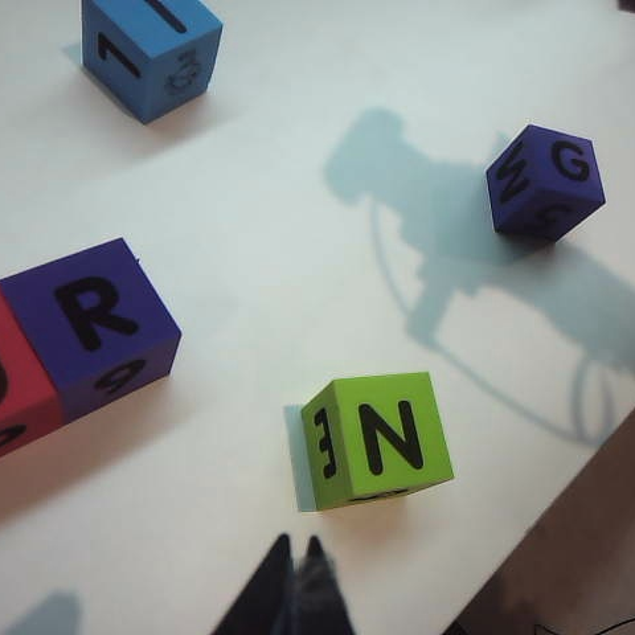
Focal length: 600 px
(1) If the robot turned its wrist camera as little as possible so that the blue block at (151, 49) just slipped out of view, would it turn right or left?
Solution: right
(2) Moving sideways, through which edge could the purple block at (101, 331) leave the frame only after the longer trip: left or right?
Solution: right
